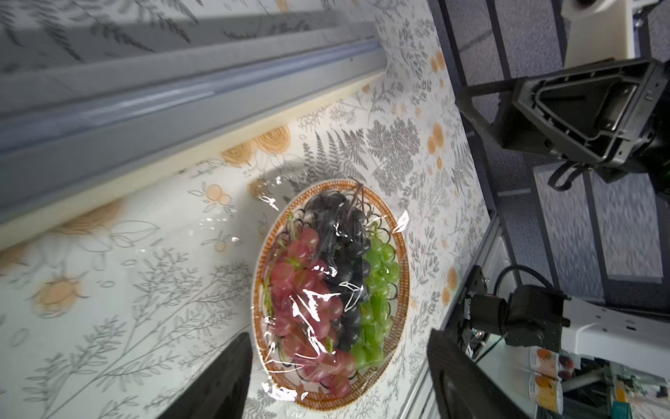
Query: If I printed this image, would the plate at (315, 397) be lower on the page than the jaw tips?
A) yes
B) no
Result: A) yes
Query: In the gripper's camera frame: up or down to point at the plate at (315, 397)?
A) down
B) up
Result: A) down
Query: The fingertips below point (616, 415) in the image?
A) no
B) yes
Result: A) no
